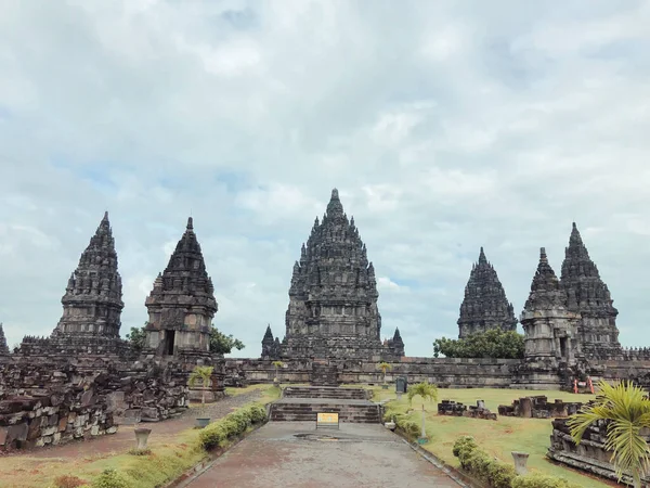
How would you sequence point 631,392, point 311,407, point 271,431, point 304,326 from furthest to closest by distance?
point 304,326, point 311,407, point 271,431, point 631,392

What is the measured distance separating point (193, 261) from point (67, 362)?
11.3m

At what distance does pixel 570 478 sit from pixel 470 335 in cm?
5536

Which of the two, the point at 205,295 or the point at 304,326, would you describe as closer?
the point at 205,295

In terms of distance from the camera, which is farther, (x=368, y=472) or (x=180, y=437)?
(x=180, y=437)

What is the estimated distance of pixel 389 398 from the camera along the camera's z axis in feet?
91.7

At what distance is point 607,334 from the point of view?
65.2m

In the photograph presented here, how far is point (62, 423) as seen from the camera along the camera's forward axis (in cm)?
1474

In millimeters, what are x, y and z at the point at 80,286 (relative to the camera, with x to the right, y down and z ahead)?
(-26430, 4630, 57875)

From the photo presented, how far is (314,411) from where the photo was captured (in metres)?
24.7

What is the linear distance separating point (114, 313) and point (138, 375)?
33.2 metres

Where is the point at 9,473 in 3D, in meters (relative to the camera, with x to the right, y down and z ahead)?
(-5.88, 4.27, 9.97)

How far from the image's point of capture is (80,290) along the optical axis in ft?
190

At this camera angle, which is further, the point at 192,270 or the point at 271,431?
the point at 192,270

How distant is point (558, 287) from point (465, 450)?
1254 inches

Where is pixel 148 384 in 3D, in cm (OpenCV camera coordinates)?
(-812, 647, 2469)

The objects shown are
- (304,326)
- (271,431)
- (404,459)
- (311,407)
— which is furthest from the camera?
(304,326)

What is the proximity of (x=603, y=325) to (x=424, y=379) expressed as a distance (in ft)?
126

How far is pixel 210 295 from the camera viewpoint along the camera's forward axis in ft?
123

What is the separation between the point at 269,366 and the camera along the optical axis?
1507 inches

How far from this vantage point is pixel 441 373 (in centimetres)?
3856

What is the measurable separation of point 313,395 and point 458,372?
13.5 m

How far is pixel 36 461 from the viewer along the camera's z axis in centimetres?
1148
